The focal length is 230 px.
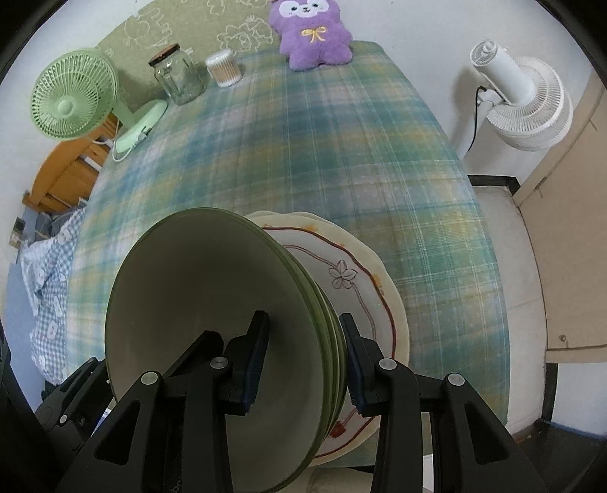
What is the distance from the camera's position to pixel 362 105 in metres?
0.268

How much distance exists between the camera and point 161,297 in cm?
11.8

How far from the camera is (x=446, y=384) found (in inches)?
2.44

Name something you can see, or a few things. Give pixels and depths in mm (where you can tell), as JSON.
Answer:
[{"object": "plates", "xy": [364, 289], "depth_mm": 147}, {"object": "white floor fan", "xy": [527, 102]}]

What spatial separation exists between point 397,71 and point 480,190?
3.161ft

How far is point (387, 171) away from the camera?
228 millimetres

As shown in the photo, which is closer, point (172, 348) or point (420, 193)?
point (172, 348)

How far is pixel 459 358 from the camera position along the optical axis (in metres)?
0.159

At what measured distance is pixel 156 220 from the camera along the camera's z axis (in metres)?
0.277

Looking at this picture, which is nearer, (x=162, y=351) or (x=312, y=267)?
(x=162, y=351)

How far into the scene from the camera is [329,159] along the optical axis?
246 millimetres

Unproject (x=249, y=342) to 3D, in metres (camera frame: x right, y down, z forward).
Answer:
(-0.021, 0.034, 0.090)

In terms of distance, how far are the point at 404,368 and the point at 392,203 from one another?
181 millimetres

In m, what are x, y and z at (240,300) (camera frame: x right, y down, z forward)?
(-0.034, 0.023, 0.126)

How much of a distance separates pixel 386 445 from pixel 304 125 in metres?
0.322

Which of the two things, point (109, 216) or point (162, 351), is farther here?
point (109, 216)

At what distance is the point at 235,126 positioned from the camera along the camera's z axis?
11.93 inches

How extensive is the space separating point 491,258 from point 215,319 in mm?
248
